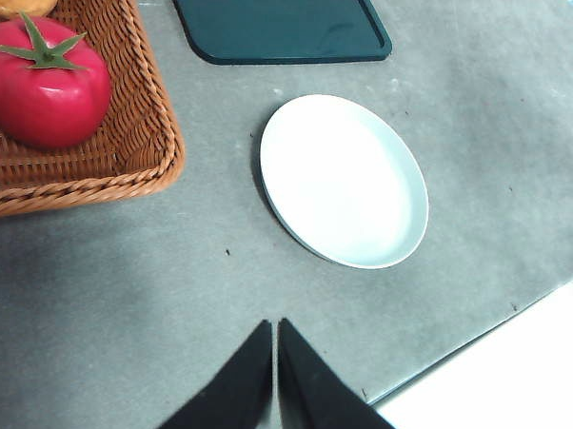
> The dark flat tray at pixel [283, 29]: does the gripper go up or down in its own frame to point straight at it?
up
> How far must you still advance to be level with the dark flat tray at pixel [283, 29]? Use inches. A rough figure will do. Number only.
17
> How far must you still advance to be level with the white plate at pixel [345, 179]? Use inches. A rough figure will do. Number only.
13
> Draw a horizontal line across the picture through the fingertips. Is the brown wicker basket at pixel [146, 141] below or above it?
above
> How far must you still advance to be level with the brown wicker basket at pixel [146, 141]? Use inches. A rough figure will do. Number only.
8
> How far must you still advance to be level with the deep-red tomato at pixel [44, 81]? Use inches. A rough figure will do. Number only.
6
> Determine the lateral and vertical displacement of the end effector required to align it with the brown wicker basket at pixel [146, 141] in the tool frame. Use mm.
left 94, then up 21
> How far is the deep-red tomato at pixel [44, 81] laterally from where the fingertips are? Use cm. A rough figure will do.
left 14
